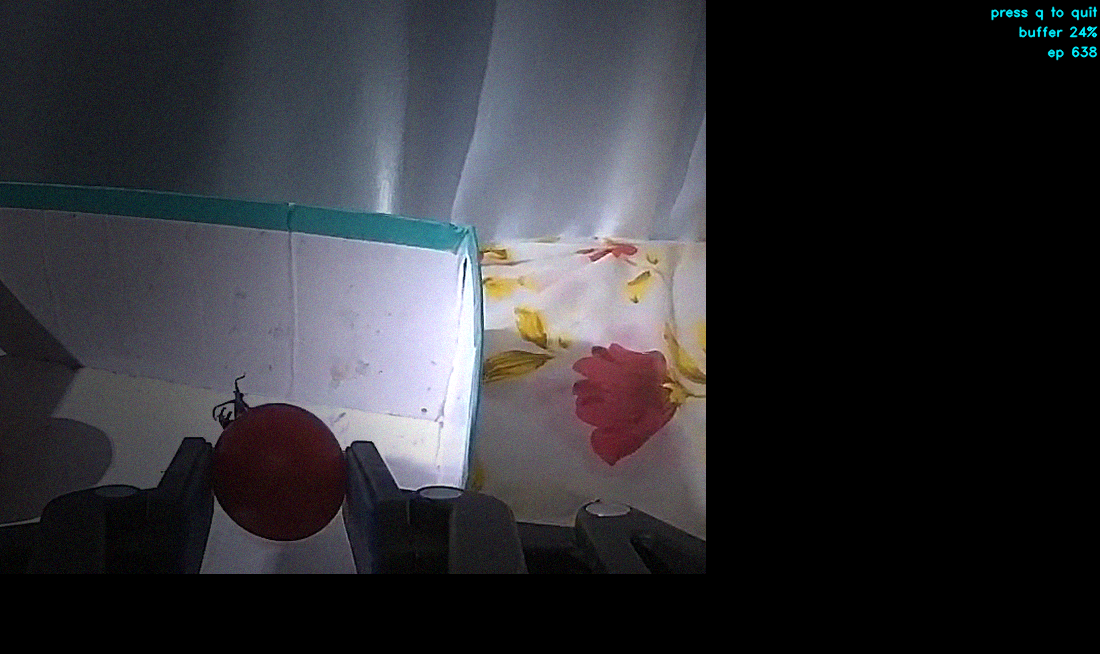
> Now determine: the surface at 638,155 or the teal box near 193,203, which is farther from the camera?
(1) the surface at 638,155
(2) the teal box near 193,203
1
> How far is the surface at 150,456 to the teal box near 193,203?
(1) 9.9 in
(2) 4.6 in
2
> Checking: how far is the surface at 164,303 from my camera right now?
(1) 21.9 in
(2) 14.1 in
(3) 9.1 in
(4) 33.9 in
2
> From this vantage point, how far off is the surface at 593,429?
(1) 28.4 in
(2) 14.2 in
2
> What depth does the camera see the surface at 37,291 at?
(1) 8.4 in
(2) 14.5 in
2
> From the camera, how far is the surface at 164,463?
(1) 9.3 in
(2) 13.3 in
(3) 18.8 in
2
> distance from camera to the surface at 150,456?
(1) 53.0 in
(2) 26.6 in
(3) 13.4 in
3
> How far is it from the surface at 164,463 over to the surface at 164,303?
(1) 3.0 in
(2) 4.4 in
1
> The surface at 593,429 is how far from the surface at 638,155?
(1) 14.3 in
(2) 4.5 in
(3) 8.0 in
3
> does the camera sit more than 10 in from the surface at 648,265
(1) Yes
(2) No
1
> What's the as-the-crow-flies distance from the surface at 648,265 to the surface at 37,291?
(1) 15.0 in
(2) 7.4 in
1
